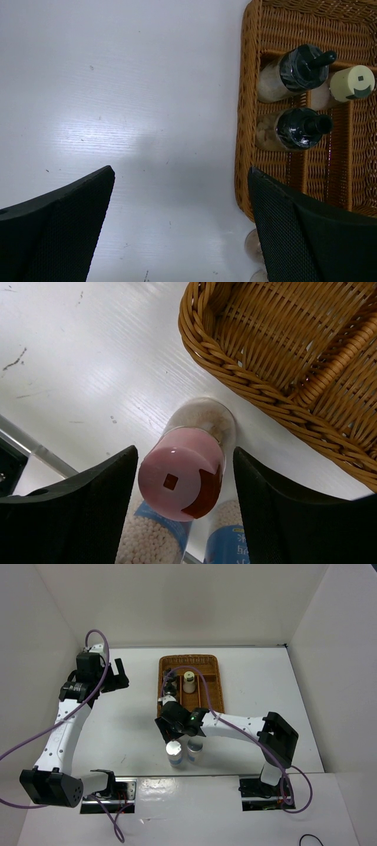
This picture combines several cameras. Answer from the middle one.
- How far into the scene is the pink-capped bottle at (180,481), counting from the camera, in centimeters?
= 12.4
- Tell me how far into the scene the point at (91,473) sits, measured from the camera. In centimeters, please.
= 9.8
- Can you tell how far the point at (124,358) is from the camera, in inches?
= 8.7
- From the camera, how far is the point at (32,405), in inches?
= 10.0
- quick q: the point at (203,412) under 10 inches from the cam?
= yes
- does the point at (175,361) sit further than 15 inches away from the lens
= no
